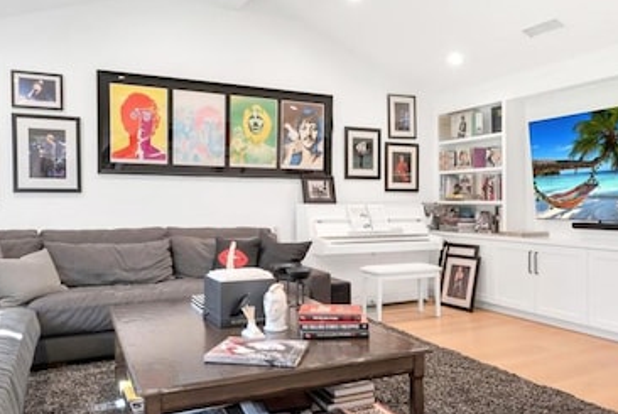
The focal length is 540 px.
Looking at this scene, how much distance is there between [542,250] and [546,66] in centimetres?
158

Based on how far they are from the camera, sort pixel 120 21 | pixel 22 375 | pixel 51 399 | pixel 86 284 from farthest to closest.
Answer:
pixel 120 21 → pixel 86 284 → pixel 51 399 → pixel 22 375

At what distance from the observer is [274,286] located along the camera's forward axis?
239 centimetres

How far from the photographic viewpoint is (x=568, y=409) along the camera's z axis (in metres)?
2.58

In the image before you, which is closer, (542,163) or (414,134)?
(542,163)

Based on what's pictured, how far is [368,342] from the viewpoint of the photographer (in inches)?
87.7

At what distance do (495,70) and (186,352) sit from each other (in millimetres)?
4055

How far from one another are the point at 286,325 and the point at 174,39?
10.3ft

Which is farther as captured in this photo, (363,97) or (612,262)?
(363,97)

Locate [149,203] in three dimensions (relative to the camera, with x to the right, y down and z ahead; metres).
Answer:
(-1.33, -0.03, 4.51)

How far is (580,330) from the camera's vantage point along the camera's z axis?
420 centimetres

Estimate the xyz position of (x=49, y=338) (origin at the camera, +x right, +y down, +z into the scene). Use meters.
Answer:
(-1.55, 0.79, 3.24)

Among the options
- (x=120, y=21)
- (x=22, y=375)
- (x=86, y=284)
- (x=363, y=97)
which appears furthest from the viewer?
(x=363, y=97)

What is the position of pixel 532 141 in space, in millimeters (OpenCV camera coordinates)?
(2009, -589, 4780)

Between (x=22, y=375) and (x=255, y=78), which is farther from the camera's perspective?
(x=255, y=78)

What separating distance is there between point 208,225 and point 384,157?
1979 mm

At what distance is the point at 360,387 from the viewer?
2.33m

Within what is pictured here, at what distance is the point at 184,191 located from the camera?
15.2ft

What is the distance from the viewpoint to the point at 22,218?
408 centimetres

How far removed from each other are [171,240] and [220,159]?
90cm

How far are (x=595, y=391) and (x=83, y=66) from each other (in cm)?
419

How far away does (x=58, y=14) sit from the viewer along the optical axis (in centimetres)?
421

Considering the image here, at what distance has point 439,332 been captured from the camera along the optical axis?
4202 millimetres
